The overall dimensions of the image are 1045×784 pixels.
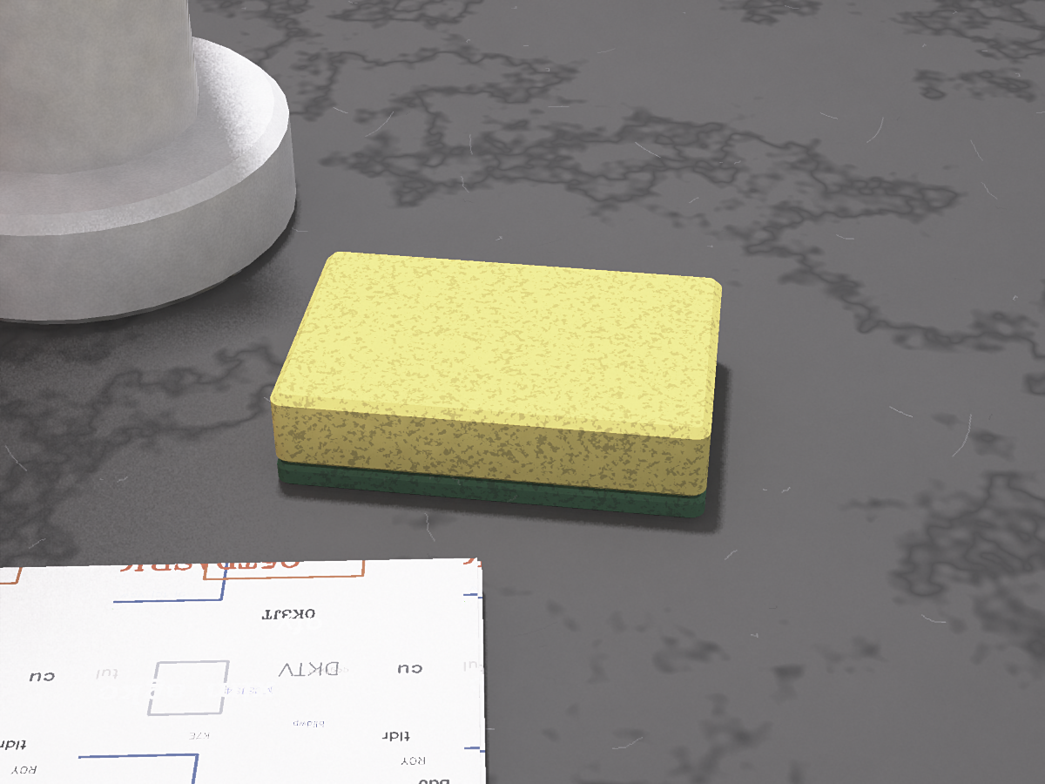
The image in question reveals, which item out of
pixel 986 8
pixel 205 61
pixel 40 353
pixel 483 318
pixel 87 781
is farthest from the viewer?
pixel 986 8

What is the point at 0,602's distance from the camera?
15.18 inches

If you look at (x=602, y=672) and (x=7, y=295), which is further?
(x=7, y=295)

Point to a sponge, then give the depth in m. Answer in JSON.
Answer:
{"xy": [502, 384], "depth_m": 0.421}

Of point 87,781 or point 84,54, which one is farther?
point 84,54

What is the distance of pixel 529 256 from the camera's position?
517 millimetres

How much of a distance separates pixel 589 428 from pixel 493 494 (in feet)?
0.104

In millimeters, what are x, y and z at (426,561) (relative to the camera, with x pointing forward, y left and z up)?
(396, 22, -38)

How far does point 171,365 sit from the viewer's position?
1.553ft

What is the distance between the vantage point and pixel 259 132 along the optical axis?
505mm

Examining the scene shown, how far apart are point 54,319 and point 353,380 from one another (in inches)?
4.25

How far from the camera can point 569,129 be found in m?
0.580

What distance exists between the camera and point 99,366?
0.473 metres

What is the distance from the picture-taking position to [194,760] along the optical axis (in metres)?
0.349

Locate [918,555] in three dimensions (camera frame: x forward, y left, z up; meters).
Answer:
(0.412, -0.092, -0.038)

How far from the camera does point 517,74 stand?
612 mm

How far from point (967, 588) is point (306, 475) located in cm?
15.8

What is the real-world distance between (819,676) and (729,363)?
0.380ft
